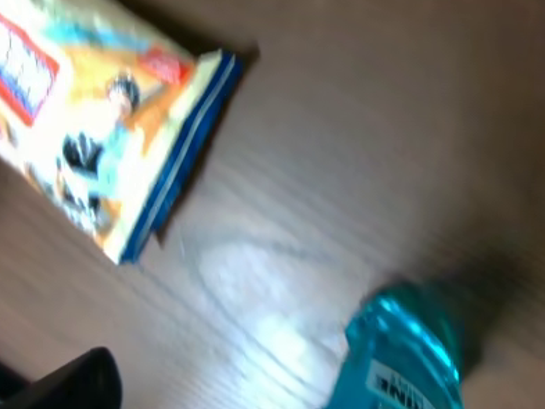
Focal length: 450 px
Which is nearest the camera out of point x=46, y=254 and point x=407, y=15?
Point x=407, y=15 is closer to the camera.
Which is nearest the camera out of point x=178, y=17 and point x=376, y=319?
Point x=376, y=319 is closer to the camera.
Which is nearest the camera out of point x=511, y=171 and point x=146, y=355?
Point x=511, y=171 is closer to the camera.
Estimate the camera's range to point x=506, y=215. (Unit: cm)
It's roughly 23.0 cm from the lens.
